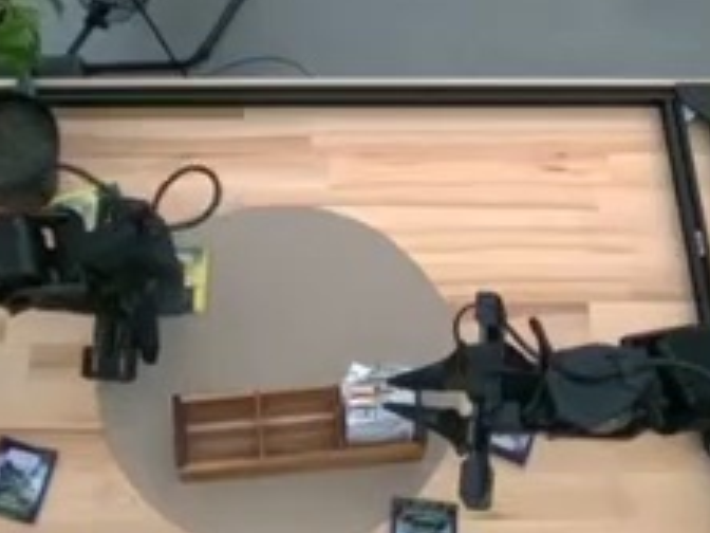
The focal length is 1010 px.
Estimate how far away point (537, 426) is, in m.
0.83
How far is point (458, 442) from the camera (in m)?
0.85
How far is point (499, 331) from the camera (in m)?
0.87
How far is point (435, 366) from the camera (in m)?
0.88
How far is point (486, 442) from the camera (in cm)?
84.7
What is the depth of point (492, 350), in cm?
80.0
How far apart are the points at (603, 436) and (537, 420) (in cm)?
5.5
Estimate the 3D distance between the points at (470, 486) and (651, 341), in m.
0.19
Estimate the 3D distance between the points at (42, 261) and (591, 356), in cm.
44.7
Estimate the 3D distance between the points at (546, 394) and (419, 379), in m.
0.12
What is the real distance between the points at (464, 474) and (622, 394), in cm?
14.9
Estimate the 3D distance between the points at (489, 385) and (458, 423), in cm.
7.7
